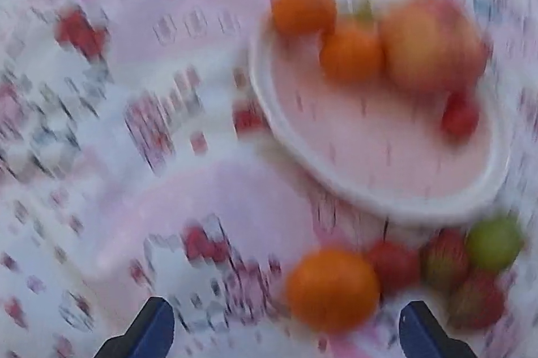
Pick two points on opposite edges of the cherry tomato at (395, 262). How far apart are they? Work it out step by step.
Physical size ≈ 2.8 cm
Opposite edges: (385, 240), (407, 288)
Apparent size = √((407 − 385)² + (288 − 240)²) = 53 px
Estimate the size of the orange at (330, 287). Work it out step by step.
Physical size ≈ 4.0 cm
Opposite edges: (315, 252), (349, 330)
Apparent size = √((349 − 315)² + (330 − 252)²) = 85 px
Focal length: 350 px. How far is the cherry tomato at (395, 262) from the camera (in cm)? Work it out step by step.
Depth = focal length × physical size / apparent size = 350 × 2.8 / 53 = 18.5 cm
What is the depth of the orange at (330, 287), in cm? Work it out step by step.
Depth = focal length × physical size / apparent size = 350 × 4.0 / 85 = 16.5 cm
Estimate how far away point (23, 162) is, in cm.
16.1
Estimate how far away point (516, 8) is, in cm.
29.1
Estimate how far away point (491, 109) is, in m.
0.233
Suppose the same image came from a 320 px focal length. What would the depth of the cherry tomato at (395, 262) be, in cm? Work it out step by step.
Depth = focal length × physical size / apparent size = 320 × 2.8 / 53 = 16.9 cm
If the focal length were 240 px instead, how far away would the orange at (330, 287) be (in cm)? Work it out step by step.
Depth = focal length × physical size / apparent size = 240 × 4.0 / 85 = 11.3 cm
